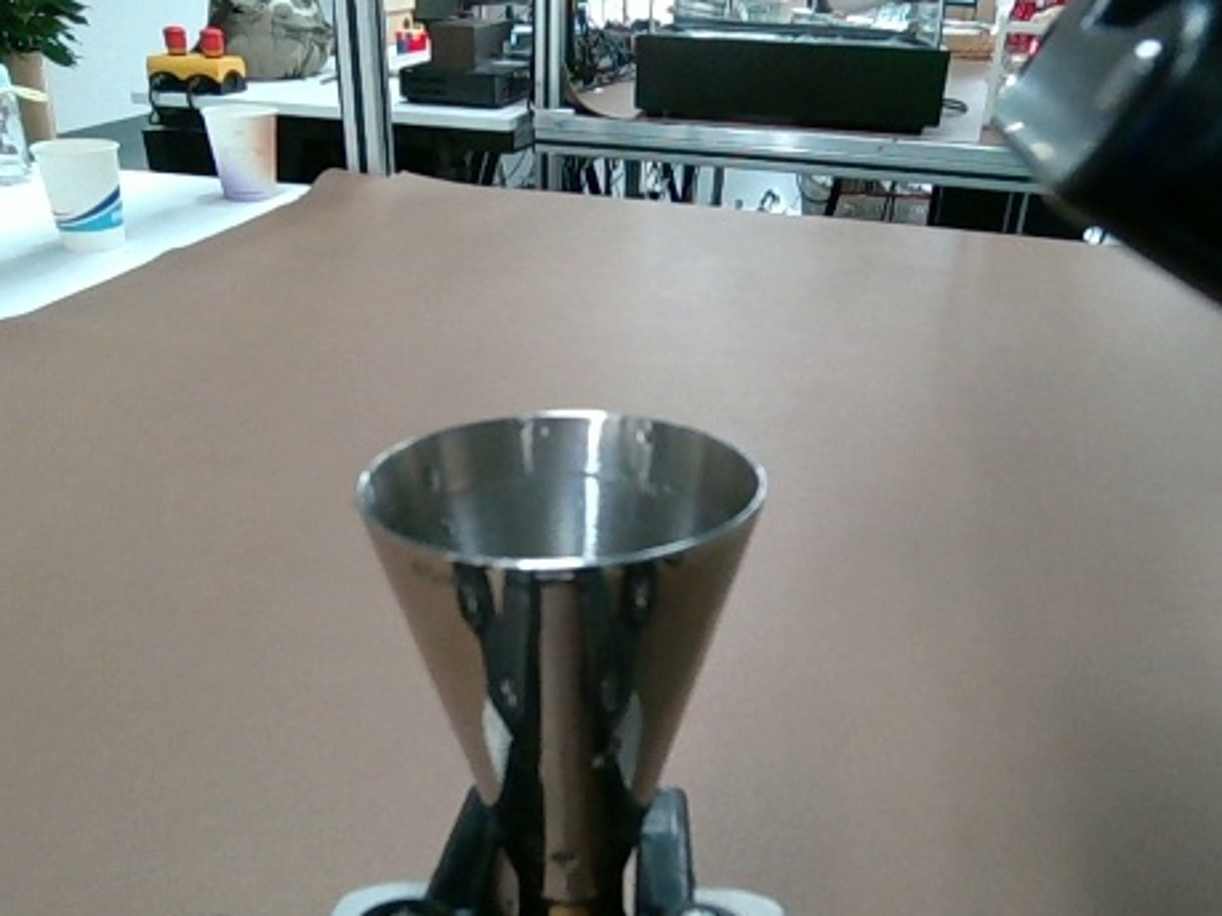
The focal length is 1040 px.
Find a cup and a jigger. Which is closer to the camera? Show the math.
Cup: at (78, 169), depth ≈ 87.5 cm
Jigger: at (597, 507), depth ≈ 13.3 cm
Compare the depths: 13.3 < 87.5
Closer: jigger
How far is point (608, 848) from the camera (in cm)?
12.3
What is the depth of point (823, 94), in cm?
158.1
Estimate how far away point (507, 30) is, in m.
1.832
